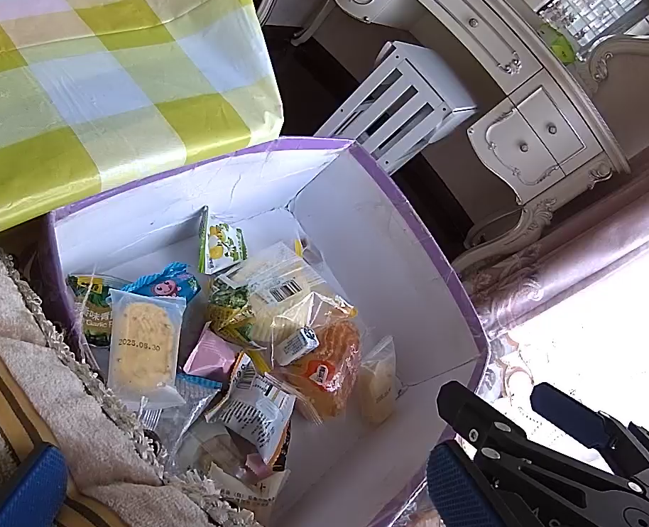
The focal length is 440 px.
Operator: Now determine: the point at [331, 163] or the point at [613, 240], which is farther from the camera?
Robot: The point at [613, 240] is farther.
Operator: From where the camera stands, is the point at [228, 420] or the point at [317, 231] closer?
Robot: I'd say the point at [228, 420].
Operator: Tell me the distance between the camera and the point at [326, 315].
Robot: 36.1 centimeters.
Operator: Give me the range from the camera to the point at [363, 39].
Robot: The point at [363, 39] sits about 168.1 centimeters away.
Operator: What's the camera depth reading for the point at [223, 219]?
Robot: 39.0 centimeters.
Operator: Can you measure the point at [331, 163] to the point at [326, 315]?
Robot: Around 15.3 centimeters.
